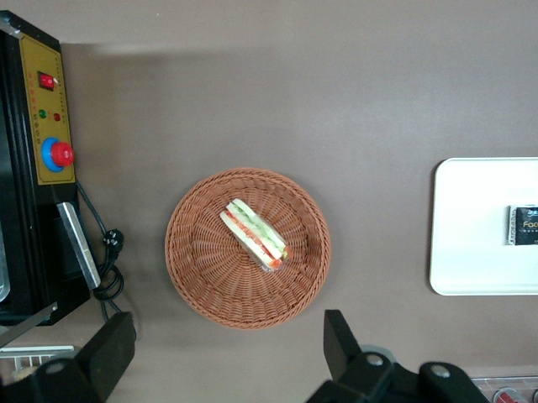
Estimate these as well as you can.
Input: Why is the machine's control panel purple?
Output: The machine's control panel is yellow, not purple.
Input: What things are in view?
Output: There is a wrapped sandwich on a round woven basket, a white tray holding a small black item, a black machine with a yellow panel, a coiled black cable and black gripper parts.
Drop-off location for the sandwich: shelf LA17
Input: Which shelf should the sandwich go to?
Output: Shelf LA17
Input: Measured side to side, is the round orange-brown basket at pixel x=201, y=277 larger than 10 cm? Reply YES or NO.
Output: YES
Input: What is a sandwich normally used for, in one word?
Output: Eating
